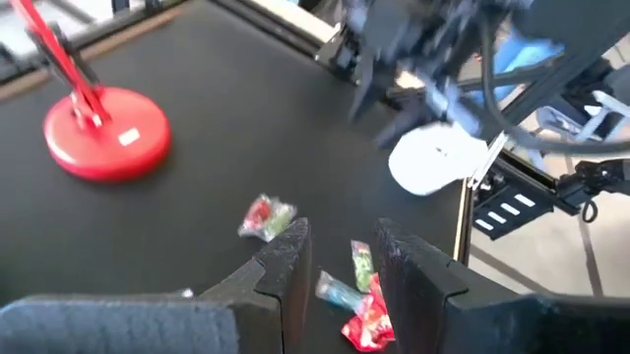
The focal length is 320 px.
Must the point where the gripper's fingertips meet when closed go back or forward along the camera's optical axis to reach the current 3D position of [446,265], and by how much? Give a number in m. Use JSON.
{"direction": "back", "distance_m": 0.039}

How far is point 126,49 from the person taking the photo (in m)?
0.56

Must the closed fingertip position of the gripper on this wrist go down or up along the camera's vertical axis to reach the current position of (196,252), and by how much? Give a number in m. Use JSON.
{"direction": "down", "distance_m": 0.074}

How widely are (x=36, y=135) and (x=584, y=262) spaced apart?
272.5 centimetres

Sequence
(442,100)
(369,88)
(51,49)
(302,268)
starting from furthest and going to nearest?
(51,49) → (369,88) → (442,100) → (302,268)

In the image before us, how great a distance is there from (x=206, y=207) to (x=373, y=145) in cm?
34.9

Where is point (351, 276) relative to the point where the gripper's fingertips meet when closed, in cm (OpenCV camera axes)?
(4.0, 12.1, 35.0)

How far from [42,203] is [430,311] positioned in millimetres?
470

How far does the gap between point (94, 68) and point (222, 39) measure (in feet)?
0.82

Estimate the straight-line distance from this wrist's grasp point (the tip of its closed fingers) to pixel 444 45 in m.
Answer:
0.20

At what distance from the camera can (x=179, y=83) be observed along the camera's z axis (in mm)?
557

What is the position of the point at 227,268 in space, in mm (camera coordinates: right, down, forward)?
(-114, 114, 407)

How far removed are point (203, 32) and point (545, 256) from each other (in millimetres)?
2236

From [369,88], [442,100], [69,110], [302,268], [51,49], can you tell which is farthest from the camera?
[69,110]

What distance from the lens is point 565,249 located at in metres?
2.05

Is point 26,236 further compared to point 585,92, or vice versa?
point 585,92

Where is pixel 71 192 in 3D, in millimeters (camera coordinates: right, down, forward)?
(-307, 16, 394)

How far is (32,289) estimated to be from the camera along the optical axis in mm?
328

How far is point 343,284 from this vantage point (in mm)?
444

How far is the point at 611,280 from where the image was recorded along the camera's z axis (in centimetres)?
203.6

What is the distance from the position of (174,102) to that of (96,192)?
19.6 cm

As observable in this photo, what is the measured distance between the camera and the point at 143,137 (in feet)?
1.45

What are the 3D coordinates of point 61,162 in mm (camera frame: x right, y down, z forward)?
(-324, -21, 399)

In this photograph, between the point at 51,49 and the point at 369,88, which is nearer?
the point at 369,88

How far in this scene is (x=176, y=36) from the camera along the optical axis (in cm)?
62.2

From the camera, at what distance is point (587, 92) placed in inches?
75.75

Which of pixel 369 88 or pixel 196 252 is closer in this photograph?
pixel 369 88
